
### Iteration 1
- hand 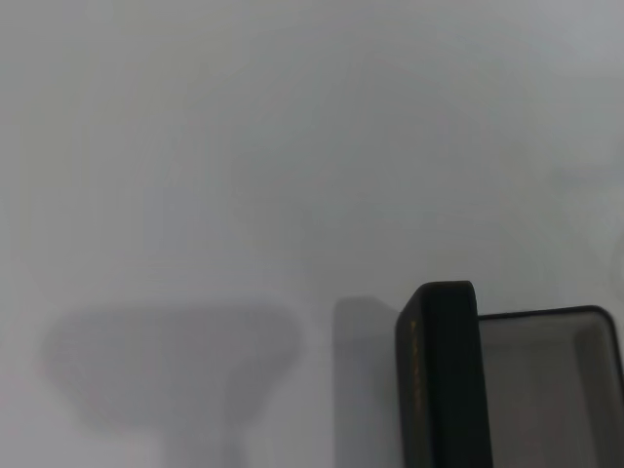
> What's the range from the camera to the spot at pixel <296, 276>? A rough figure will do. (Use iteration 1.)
About 59 cm.

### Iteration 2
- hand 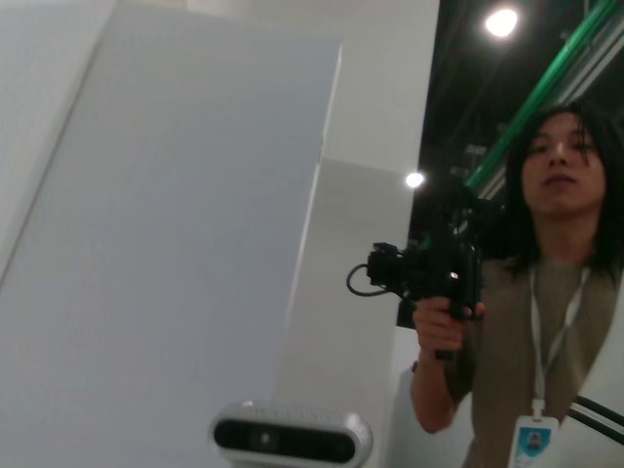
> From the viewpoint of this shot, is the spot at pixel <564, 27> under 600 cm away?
Yes.
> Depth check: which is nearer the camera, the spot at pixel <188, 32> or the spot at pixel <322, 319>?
The spot at pixel <188, 32>.
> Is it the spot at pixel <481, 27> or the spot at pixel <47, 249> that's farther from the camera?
The spot at pixel <481, 27>.
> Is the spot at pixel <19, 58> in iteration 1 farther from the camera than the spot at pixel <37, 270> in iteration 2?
No.

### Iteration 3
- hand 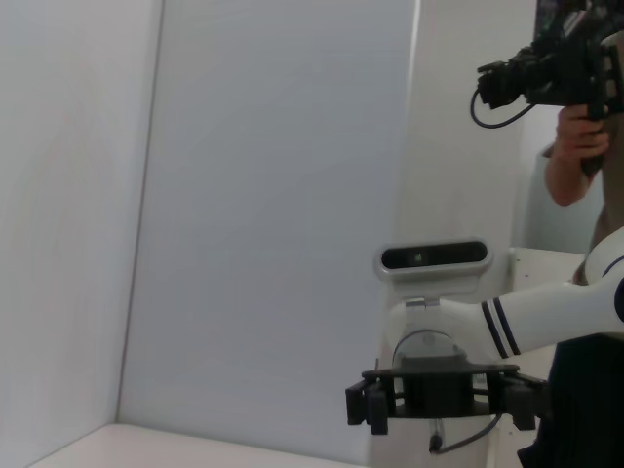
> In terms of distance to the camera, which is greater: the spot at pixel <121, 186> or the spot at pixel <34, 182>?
The spot at pixel <121, 186>.
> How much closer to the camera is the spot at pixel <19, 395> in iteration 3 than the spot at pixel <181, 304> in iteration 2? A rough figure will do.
14 cm.
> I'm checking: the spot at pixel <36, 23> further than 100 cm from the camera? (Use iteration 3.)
No.
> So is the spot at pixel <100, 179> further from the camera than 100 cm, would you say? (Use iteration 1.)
No.
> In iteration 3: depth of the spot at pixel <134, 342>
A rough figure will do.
About 89 cm.
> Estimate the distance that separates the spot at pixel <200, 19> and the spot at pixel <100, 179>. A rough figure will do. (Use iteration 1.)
About 21 cm.
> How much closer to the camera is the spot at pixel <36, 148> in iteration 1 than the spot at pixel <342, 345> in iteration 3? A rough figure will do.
21 cm.
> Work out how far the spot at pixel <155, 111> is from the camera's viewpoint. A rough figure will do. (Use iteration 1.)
About 64 cm.
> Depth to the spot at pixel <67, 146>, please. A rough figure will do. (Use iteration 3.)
About 71 cm.
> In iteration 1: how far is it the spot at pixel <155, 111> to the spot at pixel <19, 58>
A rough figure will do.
About 17 cm.
